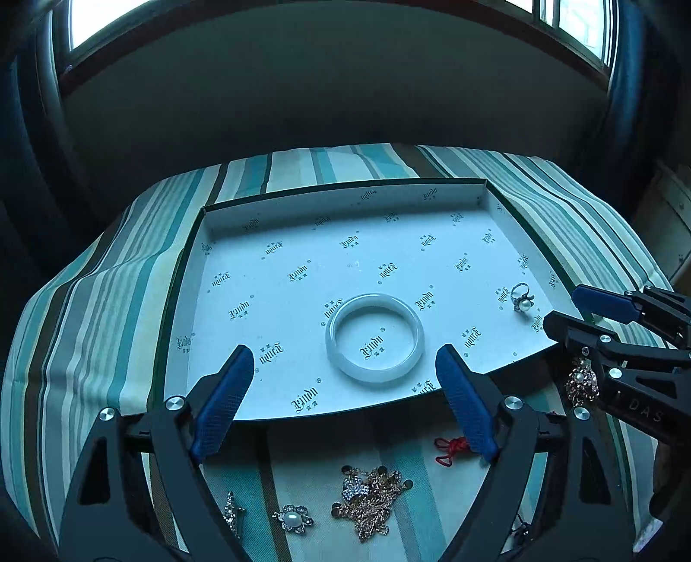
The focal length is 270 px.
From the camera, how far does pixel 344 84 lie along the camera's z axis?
0.52 m

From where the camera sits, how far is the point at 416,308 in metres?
0.20

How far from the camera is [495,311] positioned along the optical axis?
0.20 meters

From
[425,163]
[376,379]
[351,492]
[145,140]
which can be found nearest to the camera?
[351,492]

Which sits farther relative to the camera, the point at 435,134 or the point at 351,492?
the point at 435,134

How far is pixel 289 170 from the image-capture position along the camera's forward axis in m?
0.36

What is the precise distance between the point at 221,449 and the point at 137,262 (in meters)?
0.24

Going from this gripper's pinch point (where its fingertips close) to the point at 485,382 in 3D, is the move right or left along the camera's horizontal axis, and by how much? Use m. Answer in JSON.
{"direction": "right", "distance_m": 0.050}

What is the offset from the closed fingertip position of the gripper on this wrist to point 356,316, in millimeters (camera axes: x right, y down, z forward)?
(9, -8, 68)

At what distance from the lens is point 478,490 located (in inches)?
4.46

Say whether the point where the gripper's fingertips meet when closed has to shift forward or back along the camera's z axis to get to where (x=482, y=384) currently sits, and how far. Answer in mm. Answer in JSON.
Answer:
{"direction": "back", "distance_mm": 51}

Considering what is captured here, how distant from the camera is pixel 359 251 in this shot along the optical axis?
0.24 metres

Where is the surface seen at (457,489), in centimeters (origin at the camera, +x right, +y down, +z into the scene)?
(6.9, 13.0, 11.6)

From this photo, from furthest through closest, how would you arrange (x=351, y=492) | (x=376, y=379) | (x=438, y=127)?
(x=438, y=127) > (x=376, y=379) > (x=351, y=492)

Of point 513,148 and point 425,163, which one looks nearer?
point 425,163

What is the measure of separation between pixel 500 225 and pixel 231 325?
0.962 feet

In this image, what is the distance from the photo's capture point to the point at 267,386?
0.16m

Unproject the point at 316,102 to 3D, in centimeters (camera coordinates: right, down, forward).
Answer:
(-7.1, -43.7, 54.4)

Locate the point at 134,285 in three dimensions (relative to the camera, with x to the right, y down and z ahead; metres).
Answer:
(-0.227, 0.006, 0.220)

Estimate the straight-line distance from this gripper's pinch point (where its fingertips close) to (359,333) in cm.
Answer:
6.0

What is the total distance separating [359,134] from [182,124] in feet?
1.53

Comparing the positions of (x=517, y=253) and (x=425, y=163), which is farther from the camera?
(x=425, y=163)

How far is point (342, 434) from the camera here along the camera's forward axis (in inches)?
5.71

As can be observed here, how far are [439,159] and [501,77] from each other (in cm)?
50.4

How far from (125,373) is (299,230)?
219 mm

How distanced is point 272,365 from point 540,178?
1.910ft

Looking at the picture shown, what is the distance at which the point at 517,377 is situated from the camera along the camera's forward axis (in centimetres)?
16.0
